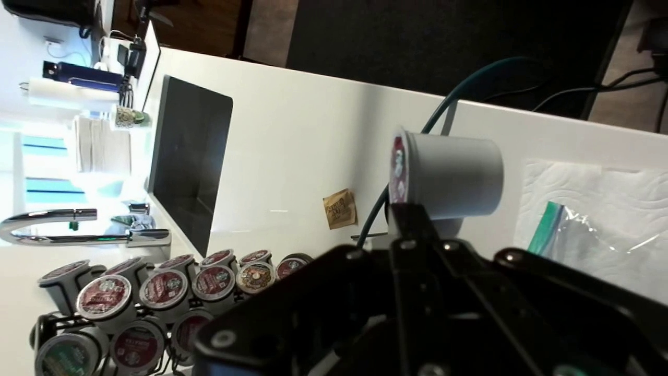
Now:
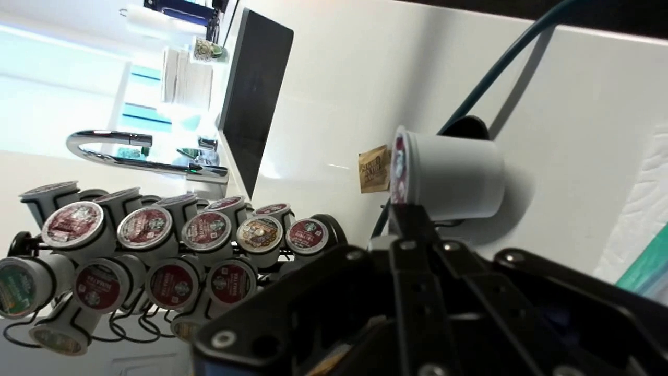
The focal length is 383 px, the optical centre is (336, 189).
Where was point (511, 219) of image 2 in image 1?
[454, 228]
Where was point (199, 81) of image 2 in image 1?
[118, 147]
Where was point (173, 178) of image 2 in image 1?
[107, 249]
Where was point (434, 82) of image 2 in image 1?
[378, 138]
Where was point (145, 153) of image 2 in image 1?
[74, 228]
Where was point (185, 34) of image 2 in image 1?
[98, 102]
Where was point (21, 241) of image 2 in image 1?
[46, 323]
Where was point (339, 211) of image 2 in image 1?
[311, 248]
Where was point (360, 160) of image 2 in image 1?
[325, 203]
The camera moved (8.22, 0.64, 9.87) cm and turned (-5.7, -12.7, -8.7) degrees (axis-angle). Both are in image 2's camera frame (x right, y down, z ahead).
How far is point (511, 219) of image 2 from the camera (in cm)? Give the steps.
Same point in image 1: (454, 228)
Lens distortion: small
Corrected for the turn = (454, 228) rotated by (5.7, 12.7, 8.7) degrees = (549, 218)
Shift in x = 549 − 511 = 38 px
Pixels from centre = 549 − 336 = 213 px
Depth = (focal length × move right − pixels from centre × move ahead) ÷ shift = (383 × 8.22 − 213 × 9.87) ÷ 38 = (3148.26 − 2102.31) ÷ 38 = 1045.95 ÷ 38 = 27.5 cm
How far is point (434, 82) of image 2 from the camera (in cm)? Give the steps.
Same point in image 1: (378, 138)
Lens distortion: small
Corrected for the turn = (378, 138) rotated by (5.7, 12.7, 8.7) degrees = (480, 109)
Shift in x = 480 − 434 = 46 px
Pixels from centre = 480 − 336 = 144 px
Depth = (focal length × move right − pixels from centre × move ahead) ÷ shift = (383 × 8.22 − 144 × 9.87) ÷ 46 = (3148.26 − 1421.28) ÷ 46 = 1726.98 ÷ 46 = 37.5 cm
